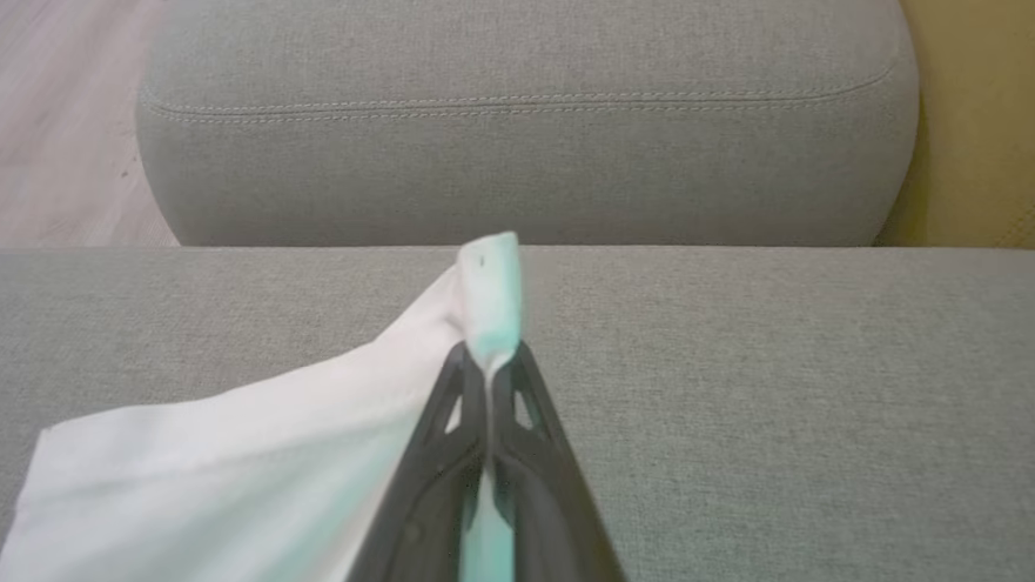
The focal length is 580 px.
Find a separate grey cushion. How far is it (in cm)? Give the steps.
Location: (526, 17)
Edges: (154, 43), (912, 43)
Size in the image = 912 - 154 = 758 px
Actual size ≈ 49.9 cm
Distance = focal length × actual size / size in the image = 580 × 49.9 / 758 = 38.2 cm
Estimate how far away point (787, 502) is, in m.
0.178
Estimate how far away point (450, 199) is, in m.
0.399
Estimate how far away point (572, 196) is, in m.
0.387
